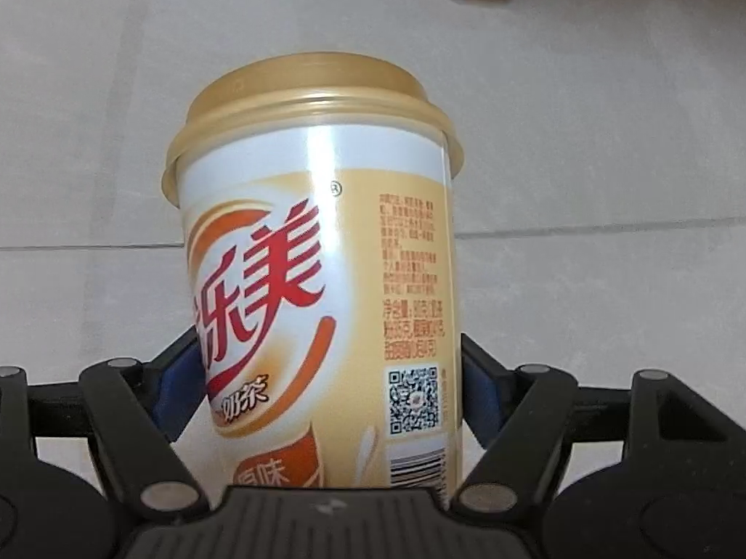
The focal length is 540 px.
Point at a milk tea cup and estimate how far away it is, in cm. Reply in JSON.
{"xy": [321, 241], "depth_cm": 10.6}
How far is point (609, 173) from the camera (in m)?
0.38
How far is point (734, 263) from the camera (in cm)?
35.2
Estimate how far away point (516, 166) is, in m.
0.37
